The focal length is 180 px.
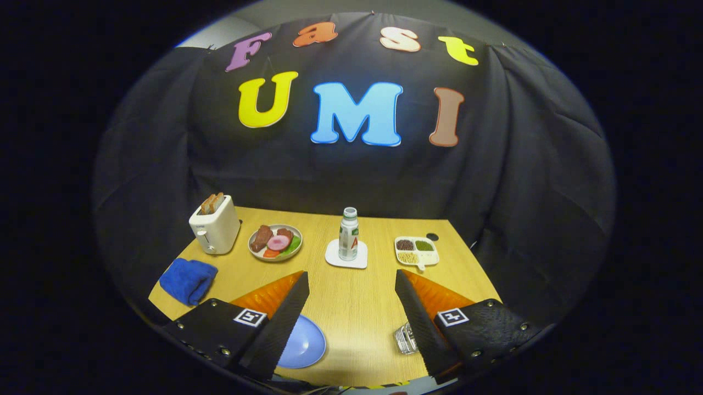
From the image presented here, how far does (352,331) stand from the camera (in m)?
0.34

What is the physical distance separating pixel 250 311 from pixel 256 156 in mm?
776

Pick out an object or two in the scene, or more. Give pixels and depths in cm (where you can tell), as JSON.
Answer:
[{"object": "pale wood-grain table", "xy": [351, 307], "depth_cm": 40.3}, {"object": "white coaster", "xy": [333, 257], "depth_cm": 57.2}, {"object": "white divided dish", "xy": [416, 251], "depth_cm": 58.1}, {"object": "white bottle", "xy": [348, 235], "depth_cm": 48.7}, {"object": "folded blue cloth", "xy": [188, 281]}, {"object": "white toaster", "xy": [215, 231], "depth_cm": 47.4}]

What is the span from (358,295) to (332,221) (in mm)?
390

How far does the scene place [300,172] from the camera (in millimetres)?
706

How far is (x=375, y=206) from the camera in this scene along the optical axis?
2.524 ft

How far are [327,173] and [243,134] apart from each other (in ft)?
1.43

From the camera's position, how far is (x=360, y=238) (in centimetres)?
66.2

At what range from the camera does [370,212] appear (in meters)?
0.79

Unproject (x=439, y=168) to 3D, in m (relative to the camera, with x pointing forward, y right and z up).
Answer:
(0.640, 0.325, 0.162)

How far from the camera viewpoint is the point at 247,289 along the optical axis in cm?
42.0

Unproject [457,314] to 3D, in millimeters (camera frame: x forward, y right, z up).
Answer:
(65, 53, -65)

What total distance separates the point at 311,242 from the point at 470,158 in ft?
2.40

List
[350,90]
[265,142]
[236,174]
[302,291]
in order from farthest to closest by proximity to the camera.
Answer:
[236,174]
[265,142]
[350,90]
[302,291]

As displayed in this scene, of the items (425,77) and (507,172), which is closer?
(425,77)

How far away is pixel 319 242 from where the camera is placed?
0.64m

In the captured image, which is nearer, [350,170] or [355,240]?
[355,240]

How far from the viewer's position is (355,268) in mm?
534
